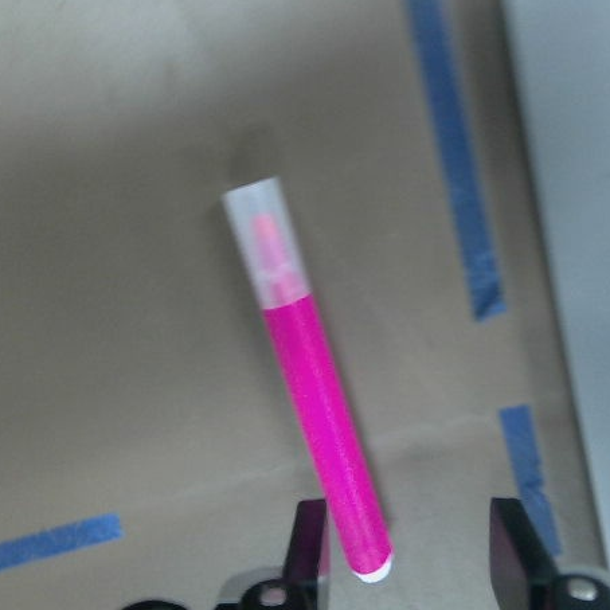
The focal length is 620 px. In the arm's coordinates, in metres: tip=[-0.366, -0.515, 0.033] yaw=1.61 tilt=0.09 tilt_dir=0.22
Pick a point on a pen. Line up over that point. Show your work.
Pen: pixel (255, 207)
Going straight down, the gripper lands at: (395, 455)
Error right in the image ≈ -0.041 m
Error up in the image ≈ 0.083 m
Image right, in the arm's axes = (cos(yaw), sin(yaw)) = (cos(1.61), sin(1.61)) = (-0.039, 0.999)
Image up, in the arm's axes = (-sin(yaw), cos(yaw)) = (-0.999, -0.039)
Move = error right × image right + error up × image up = -0.041 × (-0.039, 0.999) + 0.083 × (-0.999, -0.039) = (-0.081, -0.044) m
New position = tip + move = (-0.366, -0.515) + (-0.081, -0.044) = (-0.447, -0.559) m
Length of the move = √((-0.081)² + (-0.044)²) = 0.092 m
Lined up before the move (within 0.02 m)? 0.092 ≥ 0.02, so no
